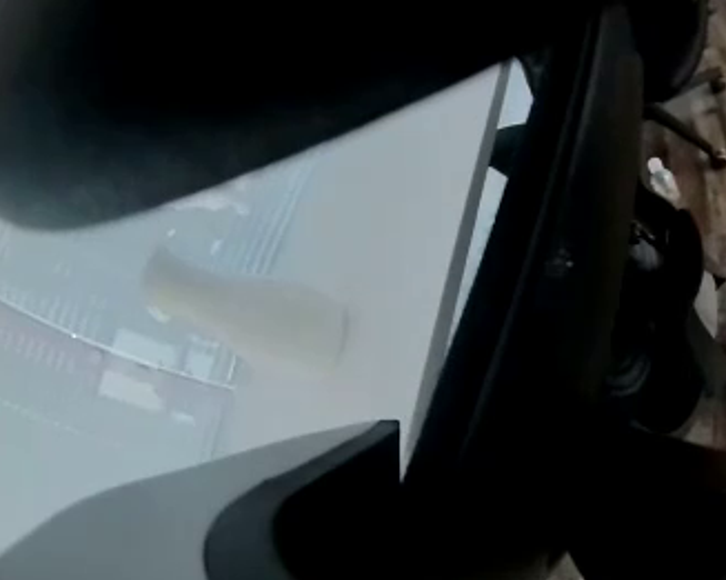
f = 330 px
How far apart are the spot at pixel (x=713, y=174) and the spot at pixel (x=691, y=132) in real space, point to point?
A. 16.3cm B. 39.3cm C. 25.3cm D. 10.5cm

A. 16.3cm

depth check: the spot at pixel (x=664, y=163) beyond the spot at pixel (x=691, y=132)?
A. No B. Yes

B. Yes

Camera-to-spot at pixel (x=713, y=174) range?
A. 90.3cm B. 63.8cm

B. 63.8cm

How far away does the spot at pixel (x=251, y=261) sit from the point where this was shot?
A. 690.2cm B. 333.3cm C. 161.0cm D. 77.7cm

D. 77.7cm

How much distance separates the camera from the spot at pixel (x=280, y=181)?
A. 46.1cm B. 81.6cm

B. 81.6cm

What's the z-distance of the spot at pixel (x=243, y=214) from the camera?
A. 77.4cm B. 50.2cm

A. 77.4cm

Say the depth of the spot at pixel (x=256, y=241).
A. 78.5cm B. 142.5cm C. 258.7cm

A. 78.5cm

